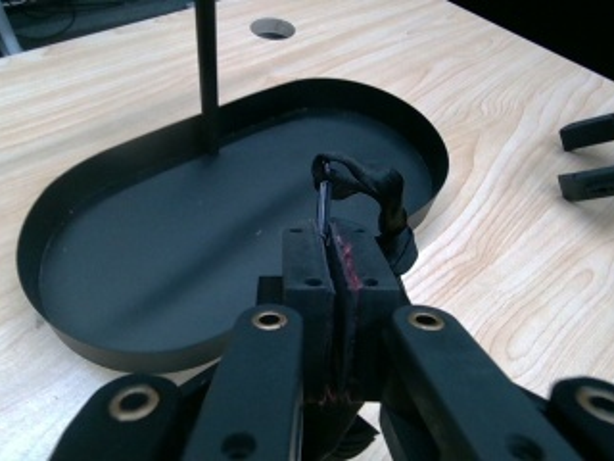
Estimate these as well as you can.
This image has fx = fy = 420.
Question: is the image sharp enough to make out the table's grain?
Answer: Yes, the wood grain is visible, though the picture is a bit soft overall.

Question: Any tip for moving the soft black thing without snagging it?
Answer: Keep its loose end clear of the post.

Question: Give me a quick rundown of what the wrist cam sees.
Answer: A dark gripper in the foreground has its jaws closed on a black, strap-like item. Behind it, a dark oval tray with an upright post sits on a light wood-grain table. Two dark prongs poke in from the right edge, and there's a round hole in the tabletop near the back.

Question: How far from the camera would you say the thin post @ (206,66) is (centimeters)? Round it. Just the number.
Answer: 25

